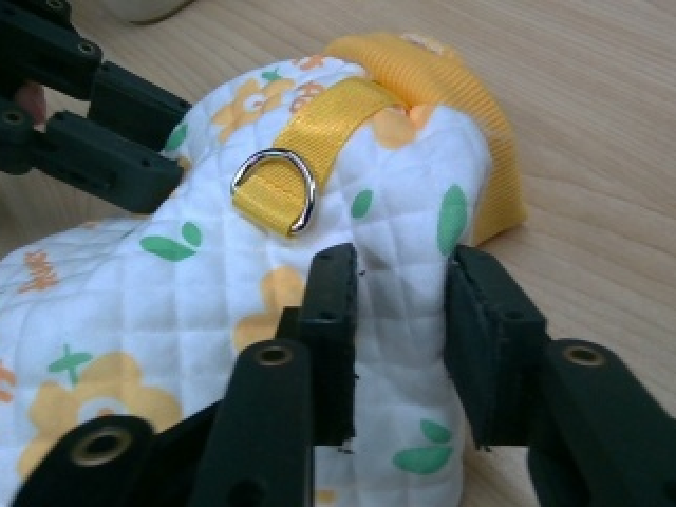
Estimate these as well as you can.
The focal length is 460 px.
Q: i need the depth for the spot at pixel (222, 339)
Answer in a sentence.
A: The z-distance from the camera to the spot at pixel (222, 339) is 10.0 centimetres.
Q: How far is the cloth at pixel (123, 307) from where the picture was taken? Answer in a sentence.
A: The distance between the camera and the cloth at pixel (123, 307) comes out to 10.4 centimetres.
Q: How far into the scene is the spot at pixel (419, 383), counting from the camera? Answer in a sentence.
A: The distance between the camera and the spot at pixel (419, 383) comes out to 9.6 centimetres.
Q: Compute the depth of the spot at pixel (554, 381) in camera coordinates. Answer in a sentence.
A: Relative to the camera, the spot at pixel (554, 381) sits at a depth of 6.2 centimetres.
